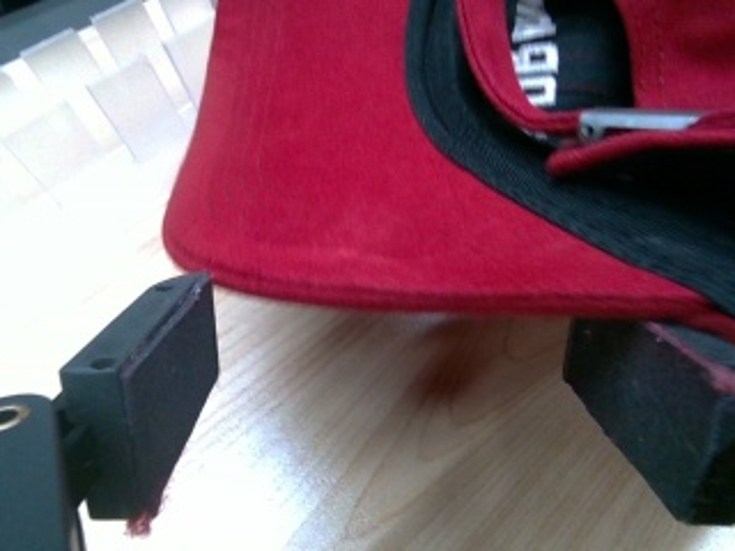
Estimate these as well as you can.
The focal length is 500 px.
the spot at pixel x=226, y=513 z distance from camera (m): 0.146
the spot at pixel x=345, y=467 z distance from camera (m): 0.151
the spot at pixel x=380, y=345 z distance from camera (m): 0.178
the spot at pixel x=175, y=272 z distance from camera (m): 0.213
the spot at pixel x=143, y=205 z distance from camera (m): 0.238
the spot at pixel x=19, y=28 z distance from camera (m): 1.353
